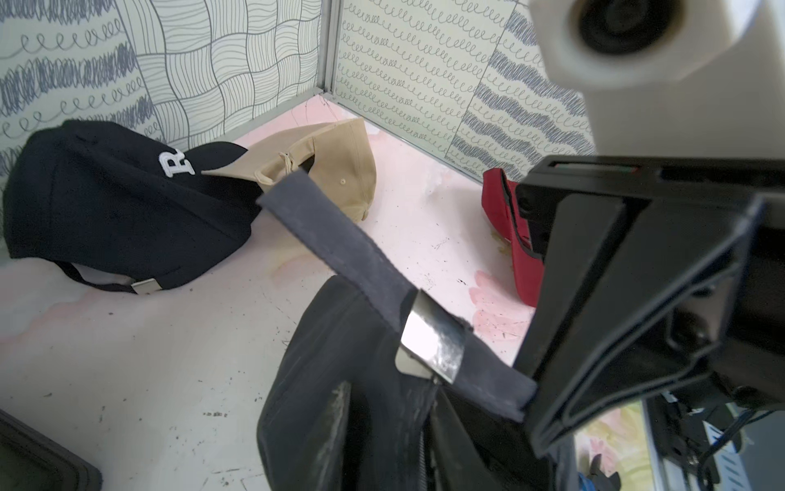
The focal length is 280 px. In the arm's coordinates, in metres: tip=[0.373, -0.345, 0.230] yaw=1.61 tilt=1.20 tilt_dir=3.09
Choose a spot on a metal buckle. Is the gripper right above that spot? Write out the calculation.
Metal buckle: at (434, 334)
Spot straight below the gripper: (387, 394)
Gap right in the image ≈ 0.004 m
Gap up in the image ≈ 0.005 m
Image right, in the arm's axes = (cos(yaw), sin(yaw)) = (cos(1.61), sin(1.61)) = (-0.039, 0.999)
Image up, in the arm's axes = (-sin(yaw), cos(yaw)) = (-0.999, -0.039)
Move = gap right × image right + gap up × image up = 0.004 × (-0.039, 0.999) + 0.005 × (-0.999, -0.039) = (-0.005, 0.004) m
New position = tip + move = (0.373, -0.345) + (-0.005, 0.004) = (0.368, -0.341) m
Distance to move = √((-0.005)² + 0.004²) = 0.006 m
Lined up (within 0.02 m)? 0.006 < 0.02, so yes
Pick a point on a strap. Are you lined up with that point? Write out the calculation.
Strap: at (494, 386)
Spot straight below the gripper: (387, 394)
Gap right in the image ≈ 0.024 m
Gap up in the image ≈ -0.003 m
Image right, in the arm's axes = (cos(yaw), sin(yaw)) = (cos(1.61), sin(1.61)) = (-0.039, 0.999)
Image up, in the arm's axes = (-sin(yaw), cos(yaw)) = (-0.999, -0.039)
Move = gap right × image right + gap up × image up = 0.024 × (-0.039, 0.999) + (-0.003) × (-0.999, -0.039) = (0.002, 0.024) m
New position = tip + move = (0.373, -0.345) + (0.002, 0.024) = (0.375, -0.321) m
Distance to move = √(0.002² + 0.024²) = 0.024 m
Lined up (within 0.02 m)? 0.024 ≥ 0.02, so no
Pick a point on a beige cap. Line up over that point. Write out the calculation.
Beige cap: at (336, 144)
Spot straight below the gripper: (387, 394)
Gap right in the image ≈ -0.045 m
Gap up in the image ≈ 0.336 m
Image right, in the arm's axes = (cos(yaw), sin(yaw)) = (cos(1.61), sin(1.61)) = (-0.039, 0.999)
Image up, in the arm's axes = (-sin(yaw), cos(yaw)) = (-0.999, -0.039)
Move = gap right × image right + gap up × image up = -0.045 × (-0.039, 0.999) + 0.336 × (-0.999, -0.039) = (-0.334, -0.058) m
New position = tip + move = (0.373, -0.345) + (-0.334, -0.058) = (0.039, -0.403) m
Distance to move = √((-0.334)² + (-0.058)²) = 0.339 m
Lined up before moving (within 0.02 m)? 0.339 ≥ 0.02, so no
